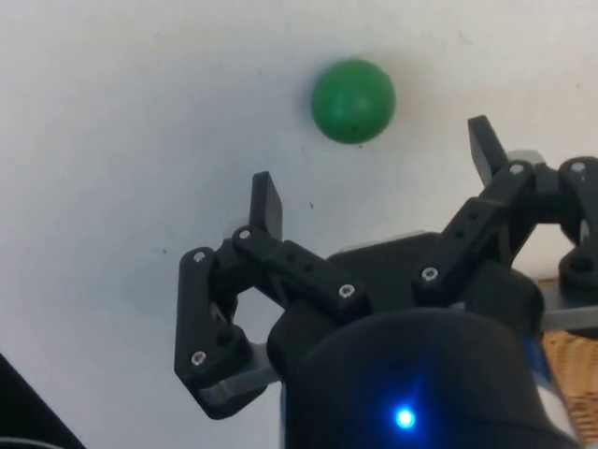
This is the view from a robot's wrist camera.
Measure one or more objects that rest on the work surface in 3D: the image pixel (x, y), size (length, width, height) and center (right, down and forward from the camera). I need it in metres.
green ball: [353, 101]; [0.040, 0.035, 0.043]; [0.027, -0.069, 0.294] m

